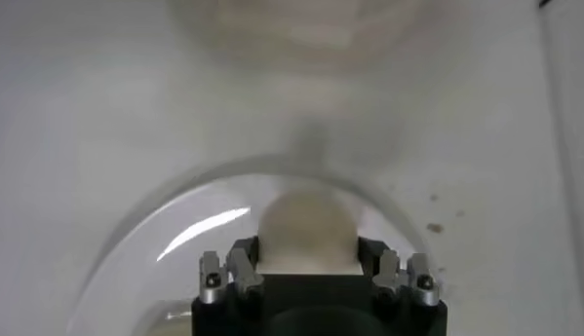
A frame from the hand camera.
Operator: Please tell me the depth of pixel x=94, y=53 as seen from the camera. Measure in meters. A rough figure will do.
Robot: 0.31
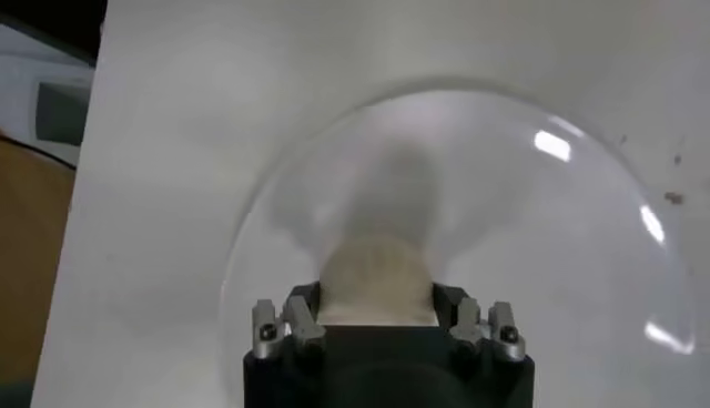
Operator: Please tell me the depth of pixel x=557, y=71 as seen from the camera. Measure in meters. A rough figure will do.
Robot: 0.28
